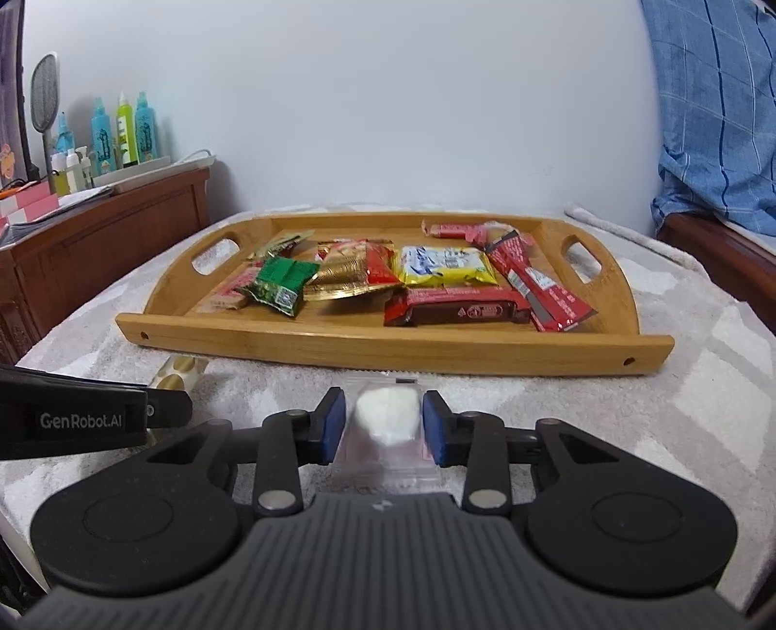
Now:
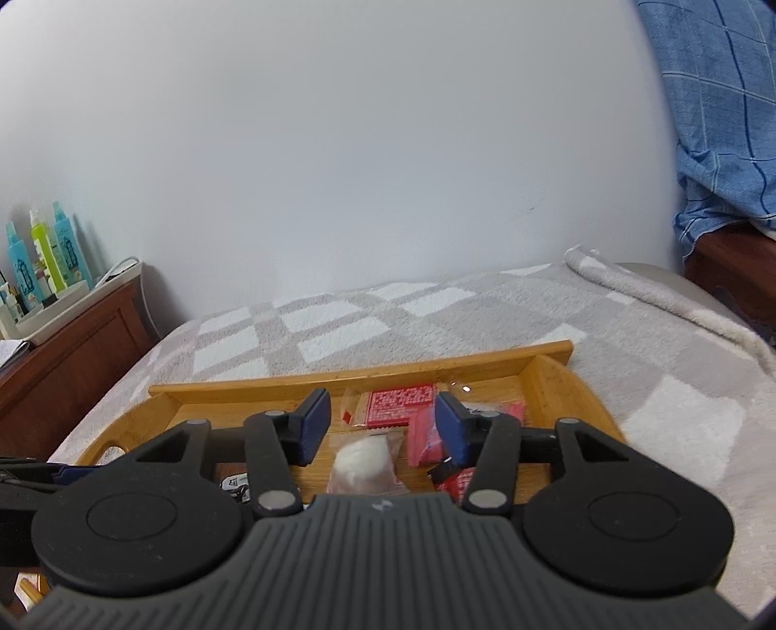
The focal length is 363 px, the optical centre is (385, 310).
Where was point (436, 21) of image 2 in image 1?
[501, 22]
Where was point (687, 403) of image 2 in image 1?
[637, 269]
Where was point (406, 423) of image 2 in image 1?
[464, 235]
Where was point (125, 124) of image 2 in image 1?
[228, 39]
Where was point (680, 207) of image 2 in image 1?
[659, 194]
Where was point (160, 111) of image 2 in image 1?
[265, 36]
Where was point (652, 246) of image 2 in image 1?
[633, 219]
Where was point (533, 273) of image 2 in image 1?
[539, 212]
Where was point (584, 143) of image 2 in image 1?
[591, 130]
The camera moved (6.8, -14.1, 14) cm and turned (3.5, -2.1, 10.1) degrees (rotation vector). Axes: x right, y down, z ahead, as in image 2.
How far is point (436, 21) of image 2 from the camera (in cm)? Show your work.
Match in image 1: (501, 22)
Lens distortion: too large to triangulate
Estimated depth ~ 37.3 cm
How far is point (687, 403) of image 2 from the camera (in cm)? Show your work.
Match in image 1: (637, 269)
Lens distortion: too large to triangulate
Estimated depth ~ 18.1 cm
